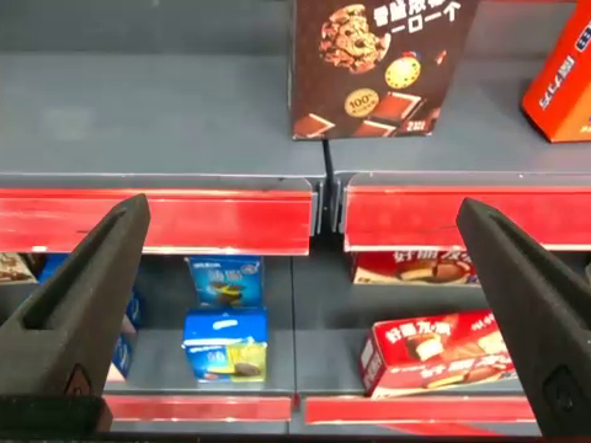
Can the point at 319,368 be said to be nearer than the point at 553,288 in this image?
No

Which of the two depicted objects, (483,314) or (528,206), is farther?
(483,314)

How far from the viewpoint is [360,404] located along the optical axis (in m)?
0.56

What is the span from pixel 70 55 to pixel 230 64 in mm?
131

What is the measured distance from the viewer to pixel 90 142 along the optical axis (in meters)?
0.25

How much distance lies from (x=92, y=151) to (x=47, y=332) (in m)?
0.20

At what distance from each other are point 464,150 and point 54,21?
0.36 metres

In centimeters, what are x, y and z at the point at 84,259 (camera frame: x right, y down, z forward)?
(-4.9, 0.9, 9.1)

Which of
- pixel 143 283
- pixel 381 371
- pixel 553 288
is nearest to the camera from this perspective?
pixel 553 288

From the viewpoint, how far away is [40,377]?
0.210ft

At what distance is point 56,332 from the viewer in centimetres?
7.2

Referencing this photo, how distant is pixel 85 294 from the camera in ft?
0.27

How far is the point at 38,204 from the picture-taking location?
22.6 cm

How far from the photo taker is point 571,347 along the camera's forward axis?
0.08 metres

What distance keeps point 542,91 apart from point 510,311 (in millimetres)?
220

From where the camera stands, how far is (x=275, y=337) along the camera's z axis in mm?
599

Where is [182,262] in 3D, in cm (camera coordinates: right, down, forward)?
(-18.6, 6.8, 65.3)

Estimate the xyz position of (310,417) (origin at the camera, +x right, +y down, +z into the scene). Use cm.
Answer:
(2.1, 28.0, 57.4)

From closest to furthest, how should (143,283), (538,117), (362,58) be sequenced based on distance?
(362,58)
(538,117)
(143,283)

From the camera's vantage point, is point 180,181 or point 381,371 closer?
point 180,181

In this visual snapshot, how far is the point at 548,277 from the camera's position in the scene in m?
0.09

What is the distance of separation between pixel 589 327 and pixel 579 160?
212 millimetres

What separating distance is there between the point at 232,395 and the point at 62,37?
18.25 inches
